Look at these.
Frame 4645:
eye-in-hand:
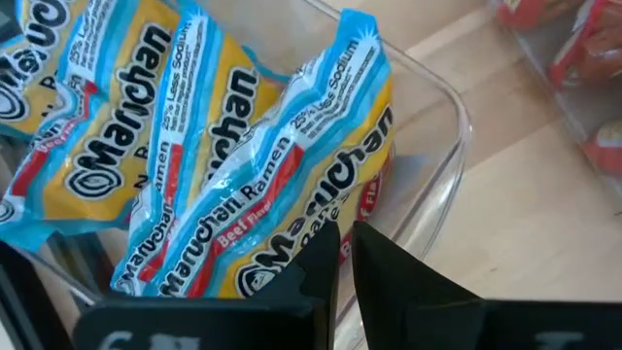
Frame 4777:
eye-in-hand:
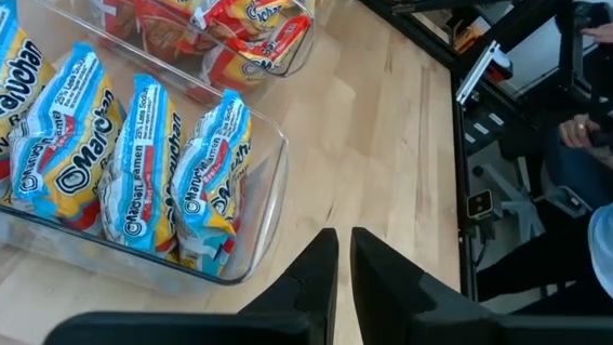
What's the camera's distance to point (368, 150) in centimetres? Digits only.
53.4
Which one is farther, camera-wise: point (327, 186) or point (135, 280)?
point (327, 186)
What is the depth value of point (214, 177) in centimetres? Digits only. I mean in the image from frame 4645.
12.0
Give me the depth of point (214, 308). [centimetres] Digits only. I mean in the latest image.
31.1
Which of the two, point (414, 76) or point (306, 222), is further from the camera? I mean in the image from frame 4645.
point (414, 76)
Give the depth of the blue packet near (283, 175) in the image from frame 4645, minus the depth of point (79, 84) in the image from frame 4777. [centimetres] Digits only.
-13.1
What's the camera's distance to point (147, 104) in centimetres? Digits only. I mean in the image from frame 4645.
14.1
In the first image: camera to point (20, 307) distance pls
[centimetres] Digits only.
22.4
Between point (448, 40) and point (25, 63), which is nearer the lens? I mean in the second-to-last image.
point (25, 63)
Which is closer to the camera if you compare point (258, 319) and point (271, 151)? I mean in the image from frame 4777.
point (258, 319)
